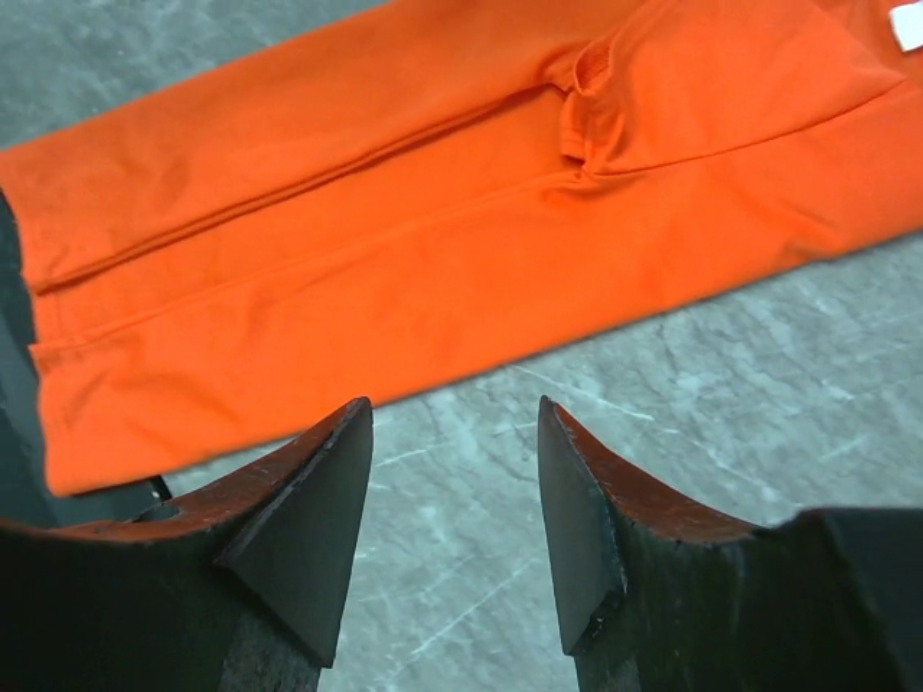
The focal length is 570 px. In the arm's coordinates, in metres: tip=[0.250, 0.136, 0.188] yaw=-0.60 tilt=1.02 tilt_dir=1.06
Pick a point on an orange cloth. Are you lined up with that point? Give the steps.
Orange cloth: at (427, 193)
Going straight down, the gripper lands at: (509, 419)
Offset right in the image ~ -0.049 m
Offset up in the image ~ 0.135 m
Image right, in the arm's axes = (cos(yaw), sin(yaw)) = (cos(-0.60), sin(-0.60)) = (0.825, -0.565)
Image up, in the arm's axes = (-sin(yaw), cos(yaw)) = (0.565, 0.825)
Move = offset right * image right + offset up * image up = -0.049 * (0.825, -0.565) + 0.135 * (0.565, 0.825) = (0.036, 0.139) m
Goal = tip + move = (0.250, 0.136) + (0.036, 0.139) = (0.286, 0.275) m
Distance to move = sqrt(0.036**2 + 0.139**2) = 0.144 m
Lined up (within 0.02 m)? 0.144 >= 0.02, so no
